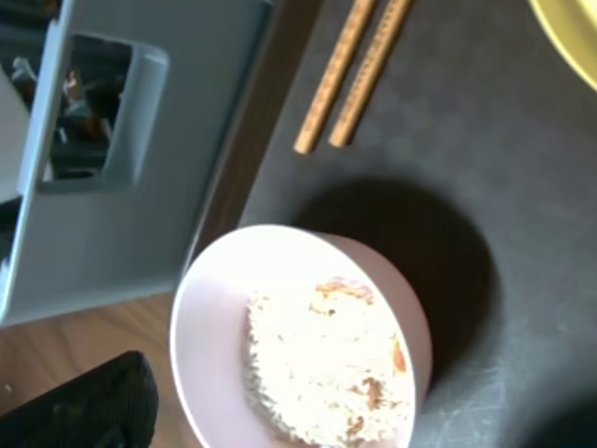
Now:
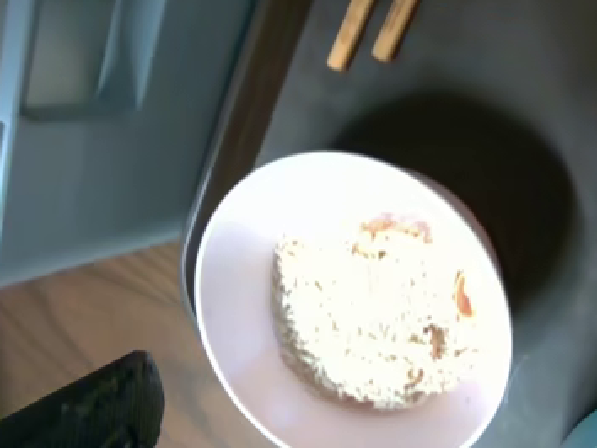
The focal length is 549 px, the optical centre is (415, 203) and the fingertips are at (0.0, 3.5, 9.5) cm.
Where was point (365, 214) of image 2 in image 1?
[319, 278]
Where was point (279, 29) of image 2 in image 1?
[258, 119]
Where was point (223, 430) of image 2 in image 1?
out of view
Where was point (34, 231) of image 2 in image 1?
[47, 278]
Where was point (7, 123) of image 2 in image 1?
[26, 195]
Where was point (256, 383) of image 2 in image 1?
[221, 422]
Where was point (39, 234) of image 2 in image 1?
[51, 281]
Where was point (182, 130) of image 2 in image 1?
[174, 201]
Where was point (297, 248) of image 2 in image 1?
[266, 303]
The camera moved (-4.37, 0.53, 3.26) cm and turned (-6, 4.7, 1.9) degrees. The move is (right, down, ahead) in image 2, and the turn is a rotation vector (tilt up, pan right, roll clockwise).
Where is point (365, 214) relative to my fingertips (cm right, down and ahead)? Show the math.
Same point in image 1: (319, 278)
Lens distortion: small
With the camera's turn undone = (319, 278) rotated by (6, -4.7, -1.9) degrees = (275, 225)
Shift in x = 275 - 365 = -90 px
Pixels from centre = 275 - 415 = -140 px
Depth = (focal length · move right - pixels from centre · move ahead) / shift = (549 · (-4.37) - (-140) · 3.26) / (-90) = (-2399.13 - (-456.4)) / (-90) = -1942.73 / (-90) = 21.6 cm
Right of the camera = (x - centre x) · depth / focal length = (365 - 415) · 21.6 / 549 = -2.0 cm
Down from the camera = (y - centre y) · depth / focal length = (214 - 203) · 21.6 / 549 = 0.4 cm
Offset = (right, down, depth) - fingertips = (-2.0, 0.4, 21.6) - (0.0, 3.5, 9.5) = (-2.0, -3.1, 12.1) cm
Between the fingers? no
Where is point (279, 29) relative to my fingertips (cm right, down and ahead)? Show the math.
Same point in image 1: (258, 119)
Lens distortion: small
With the camera's turn undone = (258, 119) rotated by (6, -4.7, -1.9) degrees = (200, 62)
Shift in x = 200 - 279 = -79 px
Pixels from centre = 200 - 415 = -215 px
Depth = (focal length · move right - pixels from centre · move ahead) / shift = (549 · (-4.37) - (-215) · 3.26) / (-79) = (-2399.13 - (-700.9)) / (-79) = -1698.23 / (-79) = 21.5 cm
Right of the camera = (x - centre x) · depth / focal length = (279 - 415) · 21.5 / 549 = -5.3 cm
Down from the camera = (y - centre y) · depth / focal length = (29 - 203) · 21.5 / 549 = -6.8 cm
Offset = (right, down, depth) - fingertips = (-5.3, -6.8, 21.5) - (0.0, 3.5, 9.5) = (-5.3, -10.3, 12.0) cm
Between the fingers? no
